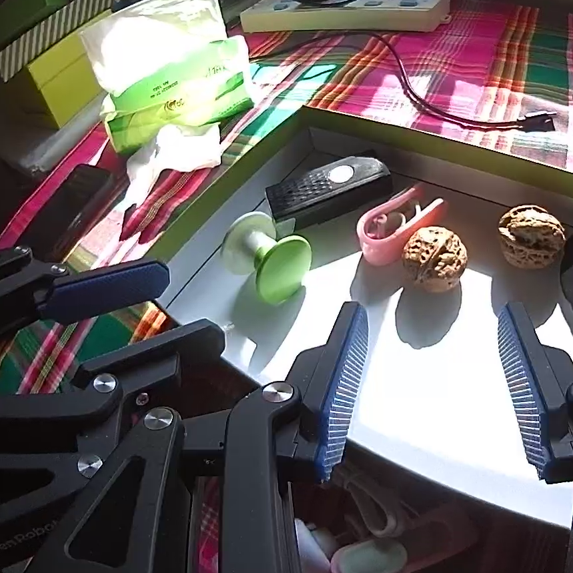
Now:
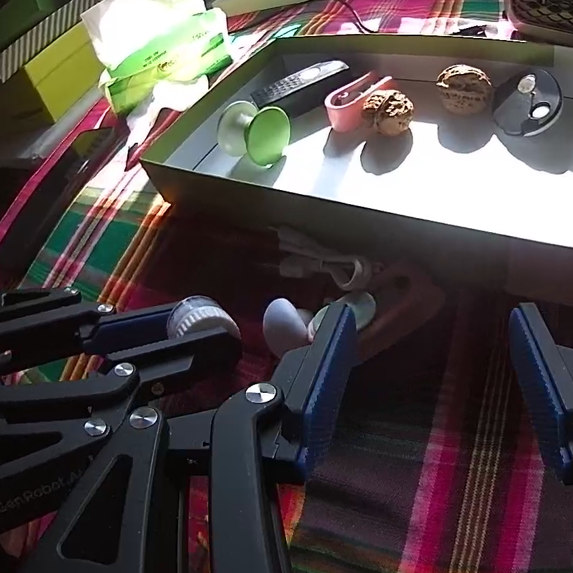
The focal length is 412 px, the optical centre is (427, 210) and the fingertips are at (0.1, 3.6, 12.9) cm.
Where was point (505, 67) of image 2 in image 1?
out of view
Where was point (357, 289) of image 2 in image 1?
[388, 537]
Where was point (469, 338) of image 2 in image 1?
[497, 565]
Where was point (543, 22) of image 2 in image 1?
out of view
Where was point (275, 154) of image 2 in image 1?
[291, 285]
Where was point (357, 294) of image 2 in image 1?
[387, 542]
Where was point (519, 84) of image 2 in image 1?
out of view
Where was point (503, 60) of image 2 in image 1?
out of view
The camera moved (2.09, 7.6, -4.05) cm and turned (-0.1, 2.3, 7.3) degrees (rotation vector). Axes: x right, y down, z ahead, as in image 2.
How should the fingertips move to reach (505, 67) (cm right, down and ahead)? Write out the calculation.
Same point in image 1: out of view, so can't triangulate
Estimated depth: about 23.6 cm
Right of the camera: about 4.8 cm
Down from the camera: about -8.7 cm
From the fingertips = (right, down, depth) - fingertips = (4.8, -8.7, 23.6) - (0.1, 3.6, 12.9) = (4.7, -12.3, 10.7) cm
Is that point where the fingertips would close? no
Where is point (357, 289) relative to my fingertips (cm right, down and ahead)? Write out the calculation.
Same point in image 1: (388, 537)
Lens distortion: too large to triangulate
Estimated depth: about 13.9 cm
Right of the camera = (x - centre x) * depth / focal length = (357 - 427) * 13.9 / 412 = -2.4 cm
Down from the camera = (y - centre y) * depth / focal length = (289 - 210) * 13.9 / 412 = 2.7 cm
From the fingertips = (right, down, depth) - fingertips = (-2.4, 2.7, 13.9) - (0.1, 3.6, 12.9) = (-2.5, -0.9, 1.0) cm
Is that point where the fingertips would close? maybe
